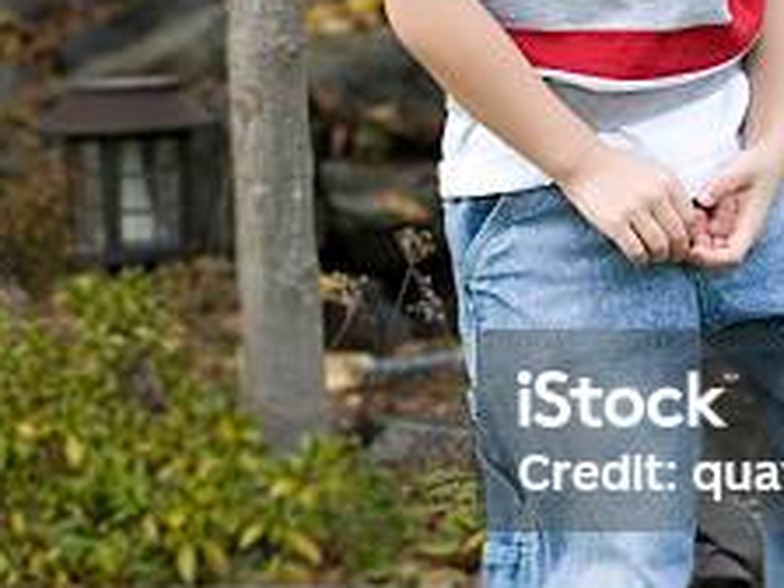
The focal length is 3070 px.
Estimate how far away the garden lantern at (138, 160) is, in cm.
467.2
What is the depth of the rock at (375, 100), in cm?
575.4
